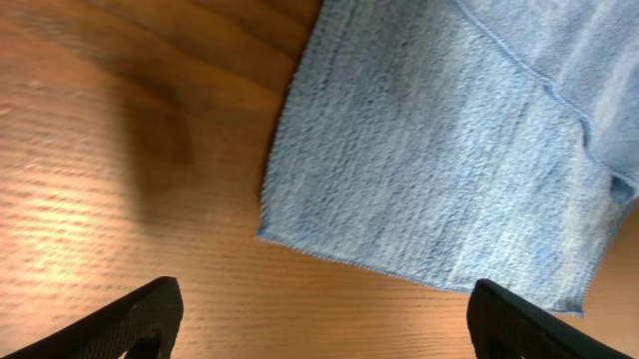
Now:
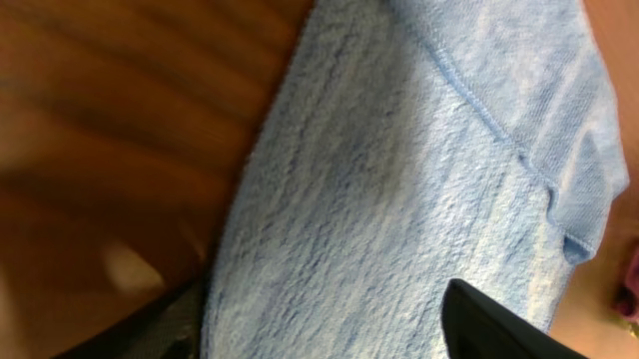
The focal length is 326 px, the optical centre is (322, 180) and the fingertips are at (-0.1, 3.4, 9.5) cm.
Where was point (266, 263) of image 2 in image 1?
[308, 157]
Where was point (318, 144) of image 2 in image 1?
[345, 68]
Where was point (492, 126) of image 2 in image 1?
[512, 56]
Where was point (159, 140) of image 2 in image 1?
[235, 63]
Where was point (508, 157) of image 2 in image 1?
[533, 87]
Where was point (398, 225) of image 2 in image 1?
[419, 142]
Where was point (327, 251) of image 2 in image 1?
[355, 152]
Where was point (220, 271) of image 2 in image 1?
[275, 155]
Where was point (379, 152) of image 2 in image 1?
[396, 75]
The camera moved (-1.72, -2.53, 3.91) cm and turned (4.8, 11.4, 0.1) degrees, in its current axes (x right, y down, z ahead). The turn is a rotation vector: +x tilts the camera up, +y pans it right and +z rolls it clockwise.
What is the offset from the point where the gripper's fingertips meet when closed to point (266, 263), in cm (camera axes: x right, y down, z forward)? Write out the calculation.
Match in image 1: (308, 157)
Lens distortion: small
Without the rotation = (308, 157) rotated by (-4.8, -11.4, -0.1) degrees = (242, 184)
Shift in y = 184 - 263 = -79 px
Pixels from centre = 184 - 180 = 4 px
Depth = (focal length × move down - pixels from centre × move ahead) / shift = (326 × (-2.53) - 4 × 3.91) / (-79) = (-824.78 - 15.64) / (-79) = -840.42 / (-79) = 10.6 cm
Right of the camera = (x - centre x) × depth / focal length = (266 - 322) × 10.6 / 326 = -1.8 cm
Down from the camera = (y - centre y) × depth / focal length = (263 - 180) × 10.6 / 326 = 2.7 cm
From the fingertips = (right, down, depth) - fingertips = (-1.8, 2.7, 10.6) - (-0.1, 3.4, 9.5) = (-1.7, -0.7, 1.1) cm
Between the fingers? maybe
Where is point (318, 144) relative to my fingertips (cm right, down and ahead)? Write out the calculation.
Match in image 1: (345, 68)
Lens distortion: small
Without the rotation = (345, 68) rotated by (-4.8, -11.4, -0.1) degrees = (280, 97)
Shift in y = 97 - 144 = -47 px
Pixels from centre = 97 - 180 = -83 px
Depth = (focal length × move down - pixels from centre × move ahead) / shift = (326 × (-2.53) - (-83) × 3.91) / (-47) = (-824.78 - (-324.53)) / (-47) = -500.25 / (-47) = 10.6 cm
Right of the camera = (x - centre x) × depth / focal length = (318 - 322) × 10.6 / 326 = -0.1 cm
Down from the camera = (y - centre y) × depth / focal length = (144 - 180) × 10.6 / 326 = -1.2 cm
From the fingertips = (right, down, depth) - fingertips = (-0.1, -1.2, 10.6) - (-0.1, 3.4, 9.5) = (0.0, -4.6, 1.1) cm
Between the fingers? no
